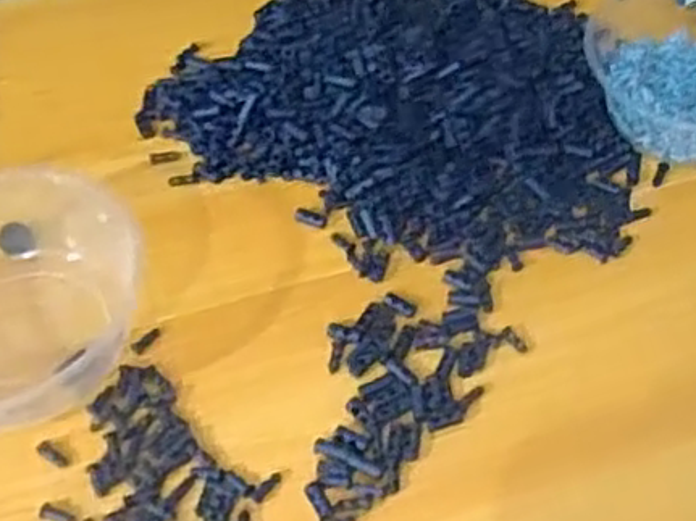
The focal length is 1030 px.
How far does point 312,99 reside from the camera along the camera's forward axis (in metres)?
0.61

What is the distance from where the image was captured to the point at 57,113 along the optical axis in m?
0.66

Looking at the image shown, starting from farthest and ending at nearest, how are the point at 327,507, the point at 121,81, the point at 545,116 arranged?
the point at 121,81, the point at 545,116, the point at 327,507

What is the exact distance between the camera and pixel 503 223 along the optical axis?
1.904 ft

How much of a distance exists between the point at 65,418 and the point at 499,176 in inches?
10.43

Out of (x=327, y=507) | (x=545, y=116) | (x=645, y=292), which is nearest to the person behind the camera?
(x=327, y=507)

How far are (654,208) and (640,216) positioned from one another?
0.01 meters

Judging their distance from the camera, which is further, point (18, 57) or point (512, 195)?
point (18, 57)

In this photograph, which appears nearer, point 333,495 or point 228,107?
point 333,495

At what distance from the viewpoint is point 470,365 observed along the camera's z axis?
1.751 ft

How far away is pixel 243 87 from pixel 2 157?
0.15m

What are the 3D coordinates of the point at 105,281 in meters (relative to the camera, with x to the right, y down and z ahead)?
(-0.125, 0.010, 0.568)

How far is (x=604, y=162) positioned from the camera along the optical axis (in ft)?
1.96

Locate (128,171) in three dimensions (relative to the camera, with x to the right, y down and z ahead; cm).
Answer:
(-12.8, -5.4, 63.2)

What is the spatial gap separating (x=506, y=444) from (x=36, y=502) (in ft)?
0.73

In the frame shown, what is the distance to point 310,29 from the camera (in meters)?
0.65

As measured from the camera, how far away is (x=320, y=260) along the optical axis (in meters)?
0.59

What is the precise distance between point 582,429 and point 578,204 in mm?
139

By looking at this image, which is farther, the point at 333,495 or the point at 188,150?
the point at 188,150

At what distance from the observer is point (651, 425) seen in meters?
0.51

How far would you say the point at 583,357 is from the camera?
53.2 centimetres

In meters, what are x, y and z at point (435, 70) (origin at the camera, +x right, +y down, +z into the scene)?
(0.053, -0.116, 0.619)

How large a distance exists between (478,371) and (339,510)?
9.8 centimetres
